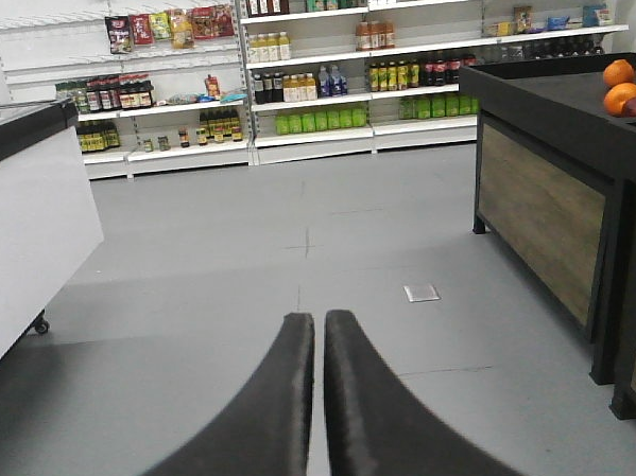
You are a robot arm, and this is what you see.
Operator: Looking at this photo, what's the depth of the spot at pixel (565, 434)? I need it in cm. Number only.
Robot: 133.7
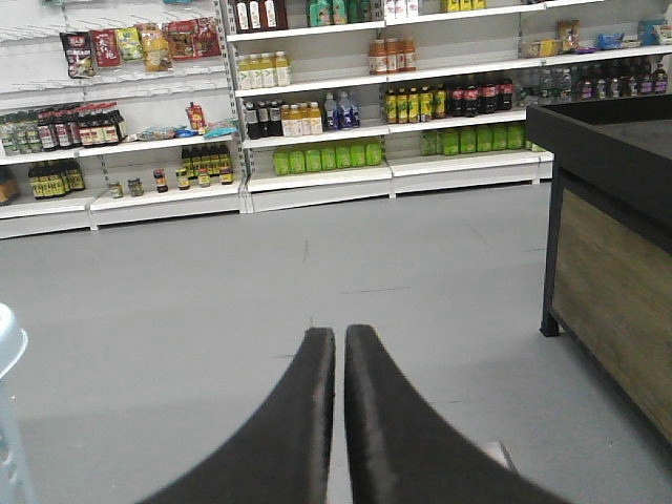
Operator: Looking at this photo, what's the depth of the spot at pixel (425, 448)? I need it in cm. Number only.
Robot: 7.1
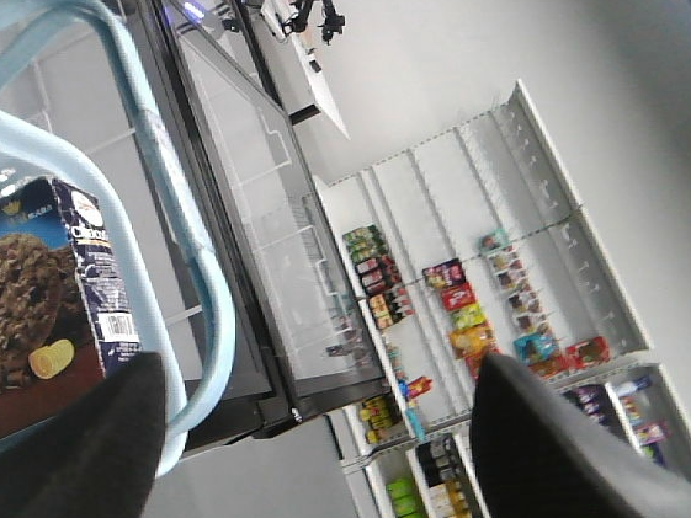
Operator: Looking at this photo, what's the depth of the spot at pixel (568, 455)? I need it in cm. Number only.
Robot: 8.6
